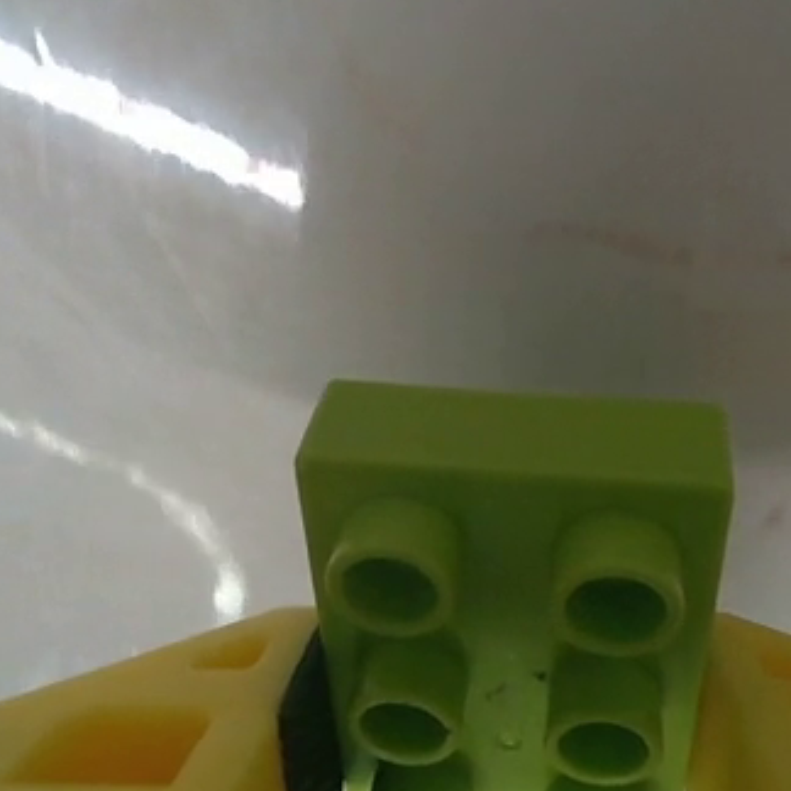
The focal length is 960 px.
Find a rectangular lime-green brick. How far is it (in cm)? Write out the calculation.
Pixel: (516, 552)
Edge pixels: (323, 639), (706, 639)
Size in pixels = 706 - 323 = 383 px
Physical size ≈ 3.1 cm
Distance from the camera = focal length * physical size / size in pixels = 960 * 3.1 / 383 = 7.8 cm
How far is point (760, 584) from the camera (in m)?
0.118
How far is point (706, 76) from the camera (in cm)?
8.6
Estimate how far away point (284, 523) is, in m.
0.121
